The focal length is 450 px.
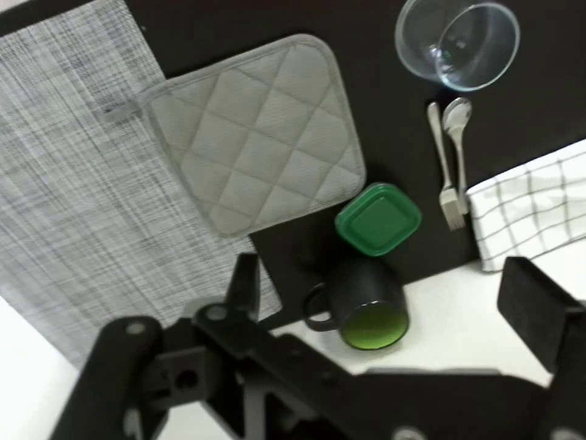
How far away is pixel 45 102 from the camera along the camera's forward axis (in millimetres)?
450

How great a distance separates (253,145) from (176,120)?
3.35 inches

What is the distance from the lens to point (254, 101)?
0.47 meters

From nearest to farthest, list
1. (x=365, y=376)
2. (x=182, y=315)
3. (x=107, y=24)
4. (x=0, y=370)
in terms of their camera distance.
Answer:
(x=365, y=376) < (x=107, y=24) < (x=182, y=315) < (x=0, y=370)

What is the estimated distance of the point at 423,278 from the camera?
655mm

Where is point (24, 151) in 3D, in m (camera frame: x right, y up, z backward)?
(-0.284, 0.073, -0.475)

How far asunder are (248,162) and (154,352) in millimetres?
415

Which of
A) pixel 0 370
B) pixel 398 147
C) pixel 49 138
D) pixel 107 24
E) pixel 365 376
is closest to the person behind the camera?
pixel 365 376

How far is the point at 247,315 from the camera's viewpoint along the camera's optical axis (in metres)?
0.12

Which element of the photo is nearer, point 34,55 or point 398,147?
point 34,55

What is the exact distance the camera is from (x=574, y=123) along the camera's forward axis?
533 millimetres

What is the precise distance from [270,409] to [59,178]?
0.48m

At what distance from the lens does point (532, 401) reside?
8.7cm

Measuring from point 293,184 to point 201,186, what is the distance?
10.7cm

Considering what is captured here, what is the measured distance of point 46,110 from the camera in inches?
17.93

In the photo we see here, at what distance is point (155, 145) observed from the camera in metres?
0.49

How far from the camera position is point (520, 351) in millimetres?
541

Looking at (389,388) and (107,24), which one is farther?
(107,24)

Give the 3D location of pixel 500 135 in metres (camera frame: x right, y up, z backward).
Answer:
(0.246, 0.100, -0.532)

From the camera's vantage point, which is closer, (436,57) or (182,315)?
(436,57)

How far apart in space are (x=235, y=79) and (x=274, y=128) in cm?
6.7

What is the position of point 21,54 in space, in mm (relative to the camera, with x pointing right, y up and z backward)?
(-254, 155, -421)

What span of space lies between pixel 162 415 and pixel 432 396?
67 millimetres
